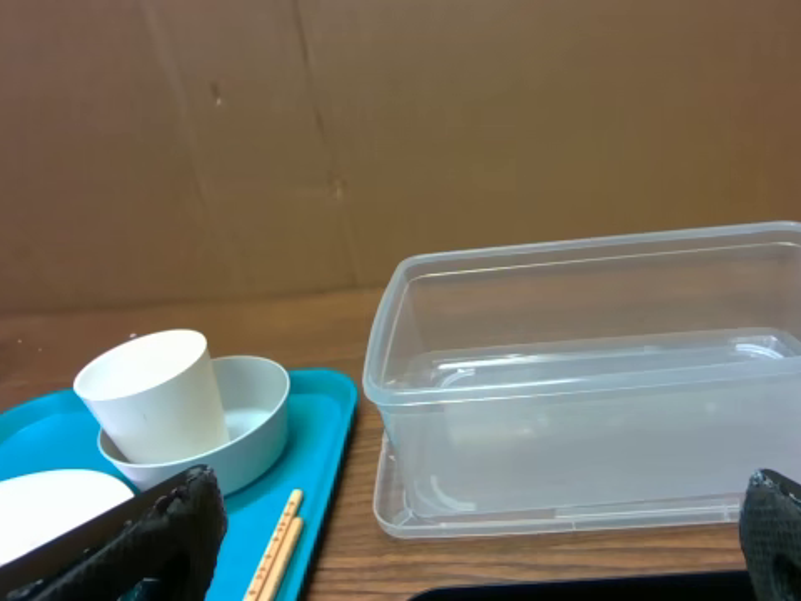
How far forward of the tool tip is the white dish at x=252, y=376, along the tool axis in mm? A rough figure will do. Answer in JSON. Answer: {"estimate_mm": 282}
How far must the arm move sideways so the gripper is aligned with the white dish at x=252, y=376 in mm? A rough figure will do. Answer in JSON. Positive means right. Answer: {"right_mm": -177}
